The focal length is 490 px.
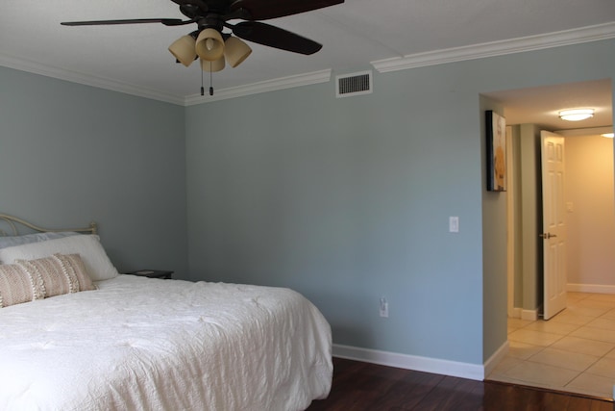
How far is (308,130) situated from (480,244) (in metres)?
1.72

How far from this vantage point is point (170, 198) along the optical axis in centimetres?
486

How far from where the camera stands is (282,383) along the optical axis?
2666mm

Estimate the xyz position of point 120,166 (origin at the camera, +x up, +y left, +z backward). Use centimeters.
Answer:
(35, 166, -434)

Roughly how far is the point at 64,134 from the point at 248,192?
5.35 ft

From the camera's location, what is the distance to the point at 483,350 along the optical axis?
11.7 feet

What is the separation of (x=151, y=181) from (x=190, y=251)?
0.85 metres

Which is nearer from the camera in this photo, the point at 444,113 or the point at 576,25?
the point at 576,25

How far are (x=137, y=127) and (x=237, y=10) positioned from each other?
2.78 metres

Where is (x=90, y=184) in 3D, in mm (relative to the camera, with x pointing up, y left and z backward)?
(177, 1816, -4086)

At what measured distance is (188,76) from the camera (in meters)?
4.14

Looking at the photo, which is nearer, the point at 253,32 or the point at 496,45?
the point at 253,32

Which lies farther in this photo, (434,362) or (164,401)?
(434,362)

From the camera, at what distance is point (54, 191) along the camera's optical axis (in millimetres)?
3811

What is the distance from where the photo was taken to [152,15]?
280 centimetres

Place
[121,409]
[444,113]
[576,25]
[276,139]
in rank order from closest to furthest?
[121,409]
[576,25]
[444,113]
[276,139]

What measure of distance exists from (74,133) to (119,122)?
46 centimetres

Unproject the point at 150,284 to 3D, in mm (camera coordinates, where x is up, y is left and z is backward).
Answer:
(-545, 1087, -3375)

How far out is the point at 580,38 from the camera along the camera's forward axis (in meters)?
3.13

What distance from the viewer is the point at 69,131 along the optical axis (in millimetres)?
3920

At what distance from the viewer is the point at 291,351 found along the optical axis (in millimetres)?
2766

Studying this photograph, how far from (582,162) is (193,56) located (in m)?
6.22

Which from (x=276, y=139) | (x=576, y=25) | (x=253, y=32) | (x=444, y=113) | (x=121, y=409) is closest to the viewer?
(x=121, y=409)
